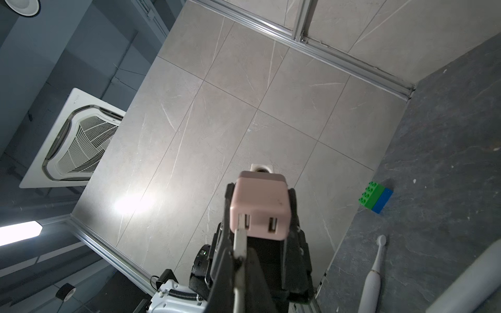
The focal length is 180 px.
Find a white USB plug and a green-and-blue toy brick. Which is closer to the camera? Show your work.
White USB plug: at (240, 239), depth ≈ 8.7 cm
Green-and-blue toy brick: at (375, 199), depth ≈ 44.0 cm
Depths: 8.7 < 44.0
Closer: white USB plug
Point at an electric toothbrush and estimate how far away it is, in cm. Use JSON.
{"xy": [371, 284], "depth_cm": 34.6}
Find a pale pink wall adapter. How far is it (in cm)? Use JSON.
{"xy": [259, 211], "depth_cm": 11.2}
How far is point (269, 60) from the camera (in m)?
0.699
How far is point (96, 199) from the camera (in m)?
0.695
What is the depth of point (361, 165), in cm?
61.9
